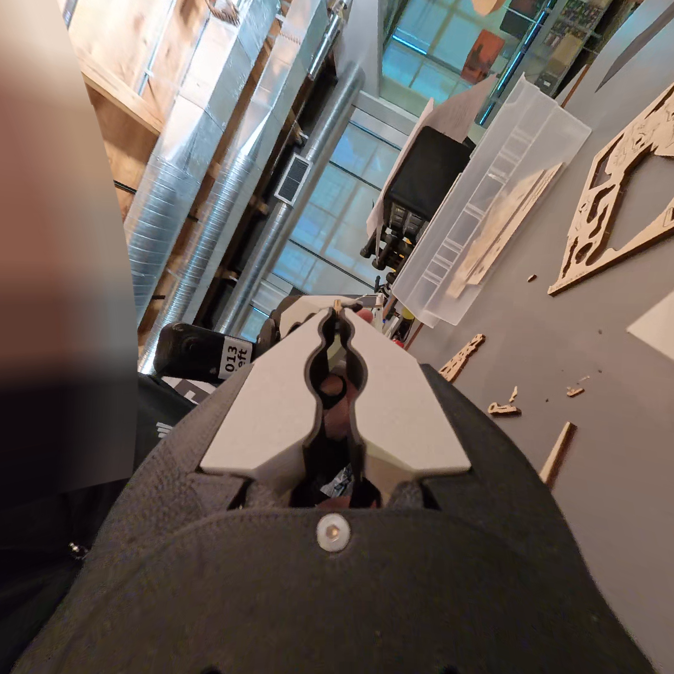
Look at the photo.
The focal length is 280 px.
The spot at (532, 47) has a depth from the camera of 392.9 centimeters.
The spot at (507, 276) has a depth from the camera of 32.0 centimeters.
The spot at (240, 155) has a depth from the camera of 310.5 centimeters.
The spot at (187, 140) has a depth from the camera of 241.4 centimeters.
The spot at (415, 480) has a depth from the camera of 6.2 centimeters.
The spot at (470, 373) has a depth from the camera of 27.1 centimeters.
